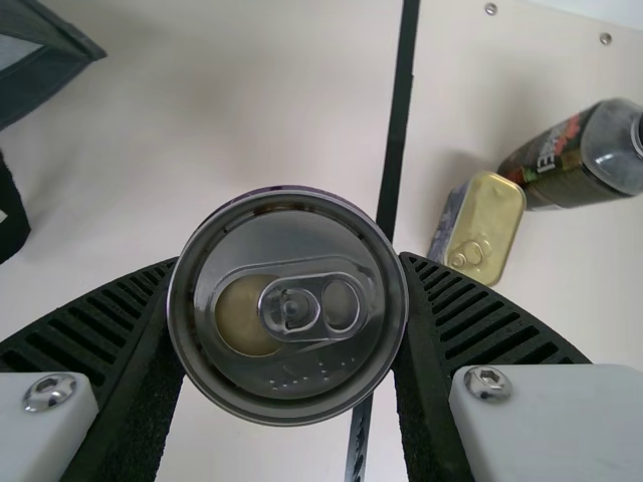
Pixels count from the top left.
[request] The point at (497, 180) or the point at (523, 317), farther from camera?
[reply] The point at (497, 180).
[request] How far from the camera would you say the point at (579, 77) is? No need to be exact.
[reply] Approx. 43 cm.
[request] How far off is the point at (139, 67) from whoever took this picture? No need to be exact.
[reply] Approx. 36 cm.
[request] depth from camera for the point at (247, 303)
No need to be exact.
[reply] Approx. 9 cm.
[request] Depth check: is the point at (359, 80) in front of the point at (277, 253) from the camera's point of view? Reply YES or NO.
[reply] NO.
[request] If I drew a straight line from the point at (497, 180) to the point at (579, 77), how long would it be? No need to be exact.
[reply] Approx. 20 cm.
[request] What's the as-the-crow-flies distance from the point at (523, 317) to the point at (247, 303)? No need to be exact.
[reply] Approx. 6 cm.
